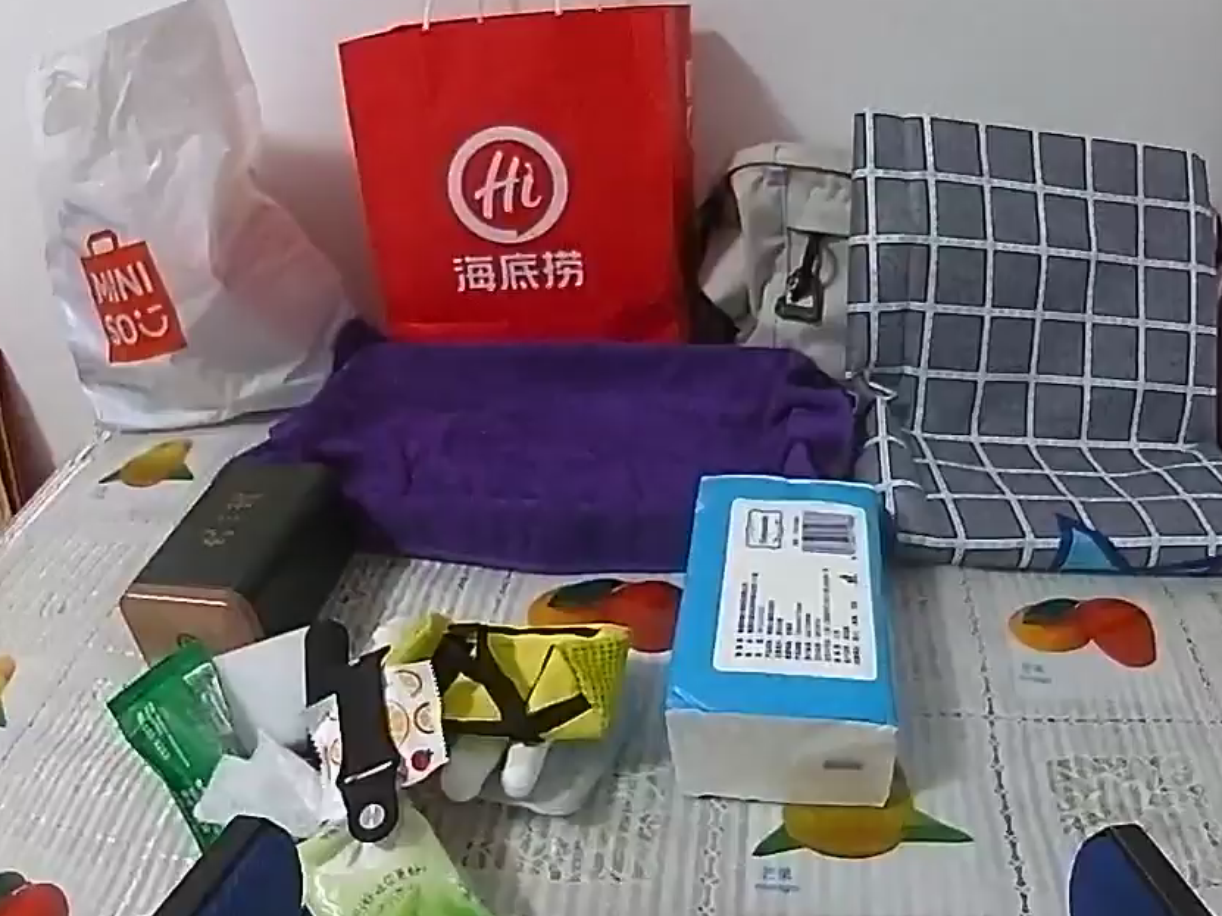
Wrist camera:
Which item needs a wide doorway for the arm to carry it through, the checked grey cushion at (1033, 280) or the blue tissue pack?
the checked grey cushion
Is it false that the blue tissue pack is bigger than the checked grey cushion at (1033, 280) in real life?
yes
